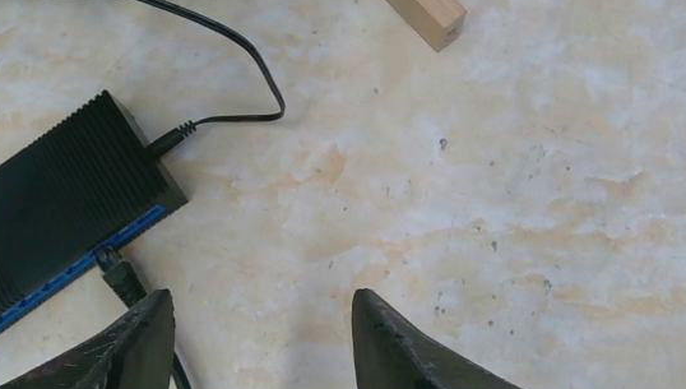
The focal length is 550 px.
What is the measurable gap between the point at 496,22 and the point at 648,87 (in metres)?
0.081

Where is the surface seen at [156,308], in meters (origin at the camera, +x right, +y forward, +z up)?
(-0.042, 0.118, -0.025)

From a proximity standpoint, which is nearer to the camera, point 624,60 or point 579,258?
point 579,258

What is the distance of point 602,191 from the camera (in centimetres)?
28.1

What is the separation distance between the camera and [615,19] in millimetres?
304

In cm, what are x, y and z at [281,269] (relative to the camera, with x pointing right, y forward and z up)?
(-3.1, 27.2, -3.8)

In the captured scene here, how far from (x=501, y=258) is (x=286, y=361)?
11.4 centimetres

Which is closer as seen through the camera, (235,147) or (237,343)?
(237,343)

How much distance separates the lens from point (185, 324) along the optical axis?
26.5 cm

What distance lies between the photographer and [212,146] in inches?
11.39

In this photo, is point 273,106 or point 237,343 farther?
point 273,106

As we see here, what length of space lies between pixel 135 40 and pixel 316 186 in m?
0.136

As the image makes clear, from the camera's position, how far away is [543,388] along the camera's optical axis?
257 millimetres

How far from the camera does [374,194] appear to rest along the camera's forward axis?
11.08 inches

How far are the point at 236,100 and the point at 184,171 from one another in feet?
0.157

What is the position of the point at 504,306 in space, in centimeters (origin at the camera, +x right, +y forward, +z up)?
(7.5, 26.7, -5.3)

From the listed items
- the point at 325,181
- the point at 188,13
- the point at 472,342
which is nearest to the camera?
the point at 472,342

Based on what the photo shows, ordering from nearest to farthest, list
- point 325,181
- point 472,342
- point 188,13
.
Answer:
point 472,342 → point 325,181 → point 188,13

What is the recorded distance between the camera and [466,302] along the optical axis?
26.7 cm

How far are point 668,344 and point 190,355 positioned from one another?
0.221 meters

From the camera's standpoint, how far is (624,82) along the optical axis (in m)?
0.295

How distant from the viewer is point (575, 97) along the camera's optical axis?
293 millimetres

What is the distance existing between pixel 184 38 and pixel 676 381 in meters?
0.296
